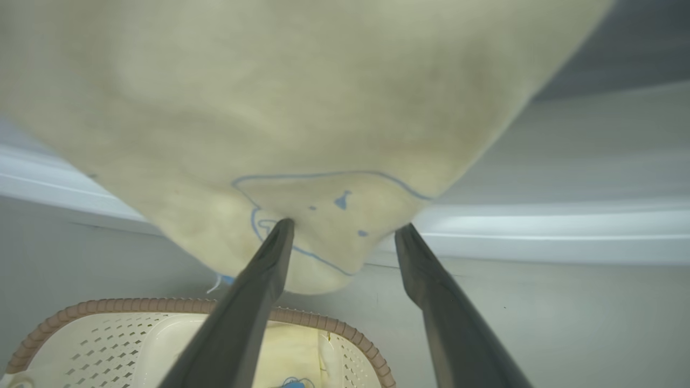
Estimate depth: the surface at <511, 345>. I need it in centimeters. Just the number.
38.4
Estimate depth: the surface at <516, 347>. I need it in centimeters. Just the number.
38.4
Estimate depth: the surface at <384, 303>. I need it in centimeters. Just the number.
37.0
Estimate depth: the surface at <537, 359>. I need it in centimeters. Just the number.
38.6
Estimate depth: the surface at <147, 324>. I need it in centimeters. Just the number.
26.7
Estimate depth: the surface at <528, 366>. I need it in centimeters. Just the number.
38.1
